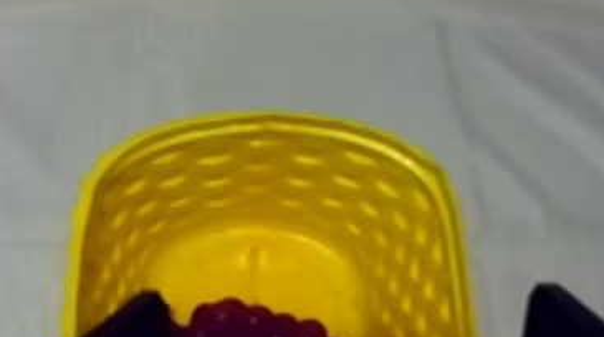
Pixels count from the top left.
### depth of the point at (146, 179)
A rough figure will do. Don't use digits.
Twelve inches.

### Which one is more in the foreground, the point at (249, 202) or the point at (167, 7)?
The point at (249, 202).

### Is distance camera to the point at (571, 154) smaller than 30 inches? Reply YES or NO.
YES.

